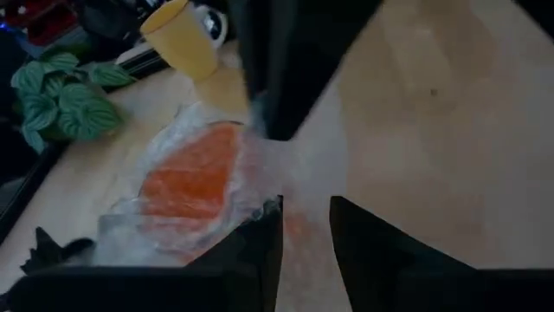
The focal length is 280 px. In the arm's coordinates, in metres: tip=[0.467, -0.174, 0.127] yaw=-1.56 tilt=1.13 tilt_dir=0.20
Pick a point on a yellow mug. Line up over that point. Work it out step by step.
Yellow mug: at (174, 30)
Where the gripper would land: (357, 295)
Offset right in the image ≈ -0.174 m
Offset up in the image ≈ 0.338 m
Image right, in the arm's axes = (cos(yaw), sin(yaw)) = (cos(-1.56), sin(-1.56)) = (0.011, -1.000)
Image up, in the arm's axes = (-sin(yaw), cos(yaw)) = (1.000, 0.011)
Move = offset right · image right + offset up · image up = -0.174 · (0.011, -1.000) + 0.338 · (1.000, 0.011) = (0.336, 0.178) m
New position = tip + move = (0.467, -0.174) + (0.336, 0.178) = (0.803, 0.004) m
Length of the move = √(0.336² + 0.178²) = 0.380 m
Lined up before moving (within 0.02 m)? 0.380 ≥ 0.02, so no
